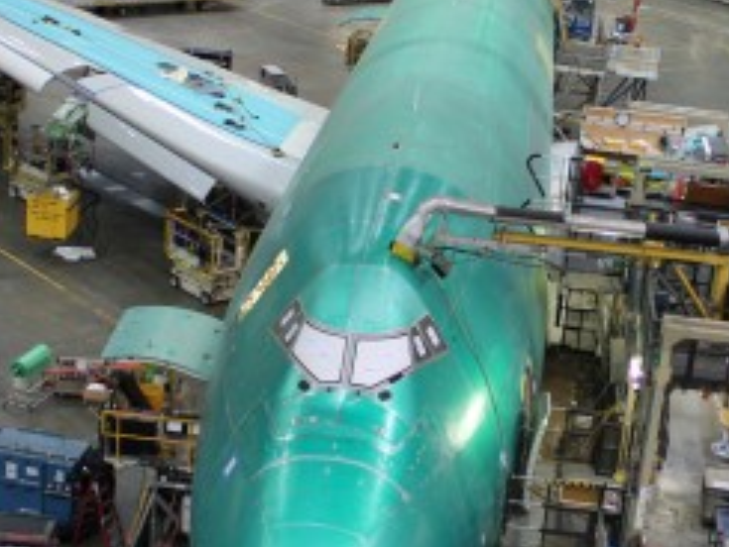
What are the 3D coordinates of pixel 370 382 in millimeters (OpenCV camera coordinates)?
(81, 1221, 17010)

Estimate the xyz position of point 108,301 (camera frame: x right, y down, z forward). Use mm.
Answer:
(-5410, 593, 33098)

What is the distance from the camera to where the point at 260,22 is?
59.0 meters

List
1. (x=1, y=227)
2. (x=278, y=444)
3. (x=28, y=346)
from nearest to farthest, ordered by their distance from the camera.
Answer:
(x=278, y=444) → (x=28, y=346) → (x=1, y=227)

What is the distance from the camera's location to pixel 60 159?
3814cm

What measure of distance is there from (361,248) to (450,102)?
6.19 metres

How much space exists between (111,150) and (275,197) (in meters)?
13.6

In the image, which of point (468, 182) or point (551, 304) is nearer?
point (468, 182)

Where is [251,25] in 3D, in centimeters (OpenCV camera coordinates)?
(-427, -955, 5828)

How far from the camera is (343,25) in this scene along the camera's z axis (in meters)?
52.9

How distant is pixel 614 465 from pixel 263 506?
7.85 m

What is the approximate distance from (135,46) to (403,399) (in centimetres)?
2421

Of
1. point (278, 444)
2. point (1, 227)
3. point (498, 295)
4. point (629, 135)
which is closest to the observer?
point (278, 444)

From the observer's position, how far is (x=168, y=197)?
130 ft

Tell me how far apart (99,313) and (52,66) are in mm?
7156

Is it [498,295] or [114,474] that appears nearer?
[498,295]

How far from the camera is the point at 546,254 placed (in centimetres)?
1995

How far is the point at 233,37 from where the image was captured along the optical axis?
55.9 meters

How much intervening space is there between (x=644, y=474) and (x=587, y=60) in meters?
29.6

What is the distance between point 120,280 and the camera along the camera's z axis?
3425 centimetres

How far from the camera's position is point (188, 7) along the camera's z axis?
2373 inches

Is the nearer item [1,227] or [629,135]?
[629,135]

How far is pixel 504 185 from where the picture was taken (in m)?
22.9
